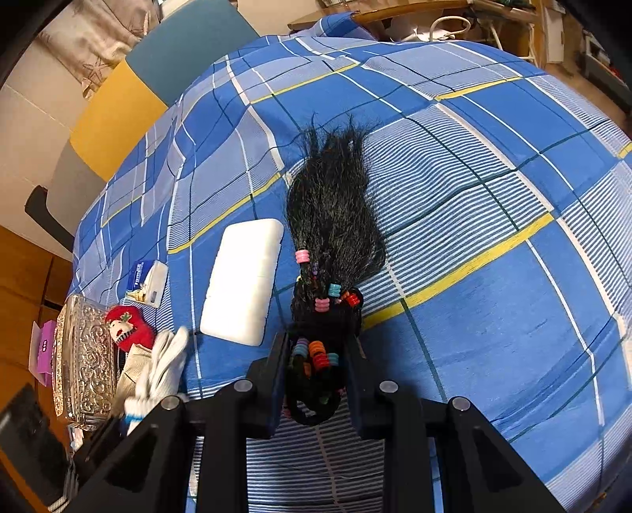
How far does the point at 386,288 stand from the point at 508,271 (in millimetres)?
81

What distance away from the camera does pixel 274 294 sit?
0.589 feet

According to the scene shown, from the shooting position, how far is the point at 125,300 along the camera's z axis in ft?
0.937

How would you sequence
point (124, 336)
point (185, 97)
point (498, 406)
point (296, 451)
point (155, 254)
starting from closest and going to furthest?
point (498, 406)
point (296, 451)
point (124, 336)
point (155, 254)
point (185, 97)

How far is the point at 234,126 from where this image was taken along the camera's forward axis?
28.9 cm

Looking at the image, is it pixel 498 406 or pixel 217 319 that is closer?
pixel 498 406

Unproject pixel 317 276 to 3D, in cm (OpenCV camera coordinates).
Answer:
(0.2, 0.0, 11.9)

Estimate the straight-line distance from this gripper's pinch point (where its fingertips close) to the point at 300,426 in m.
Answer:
0.061

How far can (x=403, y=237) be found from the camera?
15.1 cm

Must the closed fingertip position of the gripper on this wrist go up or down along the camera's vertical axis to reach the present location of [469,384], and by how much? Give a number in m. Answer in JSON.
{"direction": "down", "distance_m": 0.023}

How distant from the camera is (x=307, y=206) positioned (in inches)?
4.91

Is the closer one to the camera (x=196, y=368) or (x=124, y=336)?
(x=196, y=368)

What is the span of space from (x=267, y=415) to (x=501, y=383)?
12.2cm

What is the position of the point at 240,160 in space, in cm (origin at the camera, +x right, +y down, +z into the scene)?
(-9.0, -14.3, 26.5)

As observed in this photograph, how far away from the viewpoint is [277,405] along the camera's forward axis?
0.248ft

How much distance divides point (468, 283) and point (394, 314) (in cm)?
4.9

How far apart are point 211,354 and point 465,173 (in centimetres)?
24.6

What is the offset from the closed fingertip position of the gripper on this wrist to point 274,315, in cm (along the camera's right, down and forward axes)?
(-2.9, -0.8, 4.4)

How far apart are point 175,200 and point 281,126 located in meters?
0.185

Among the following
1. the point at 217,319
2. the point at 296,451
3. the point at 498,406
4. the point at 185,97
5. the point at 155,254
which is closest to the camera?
the point at 498,406

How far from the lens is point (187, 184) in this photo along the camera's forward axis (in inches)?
12.22

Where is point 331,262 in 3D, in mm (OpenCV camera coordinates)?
(9, -7, 120)

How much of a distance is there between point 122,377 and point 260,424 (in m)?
0.226

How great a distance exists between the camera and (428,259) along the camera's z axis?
138 millimetres

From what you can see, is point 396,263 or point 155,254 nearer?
point 396,263

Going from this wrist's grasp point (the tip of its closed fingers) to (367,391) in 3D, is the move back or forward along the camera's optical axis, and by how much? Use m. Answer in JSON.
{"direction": "back", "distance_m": 0.054}

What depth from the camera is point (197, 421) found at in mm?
62
